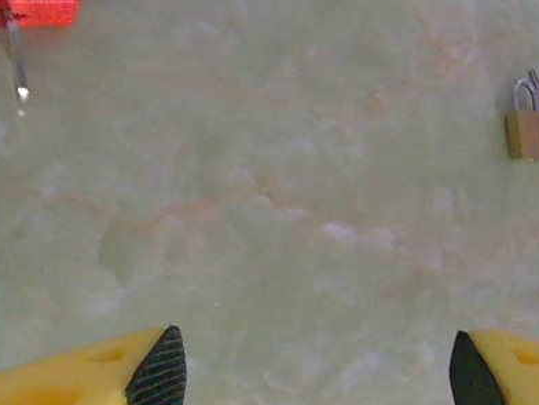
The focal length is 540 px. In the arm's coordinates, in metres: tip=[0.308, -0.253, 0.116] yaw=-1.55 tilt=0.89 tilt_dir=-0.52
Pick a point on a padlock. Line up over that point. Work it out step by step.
Padlock: pixel (525, 126)
Going straight down, the gripper lands at: (159, 298)
Error right in the image ≈ 0.174 m
Error up in the image ≈ 0.083 m
Image right, in the arm's axes = (cos(yaw), sin(yaw)) = (cos(-1.55), sin(-1.55)) = (0.021, -1.000)
Image up, in the arm's axes = (-sin(yaw), cos(yaw)) = (1.000, 0.021)
Move = error right · image right + error up · image up = 0.174 · (0.021, -1.000) + 0.083 · (1.000, 0.021) = (0.087, -0.172) m
Target = tip + move = (0.308, -0.253) + (0.087, -0.172) = (0.395, -0.425) m
Length of the move = √(0.087² + (-0.172)²) = 0.193 m
Lined up to begin with (within 0.02 m)? 0.193 ≥ 0.02, so no
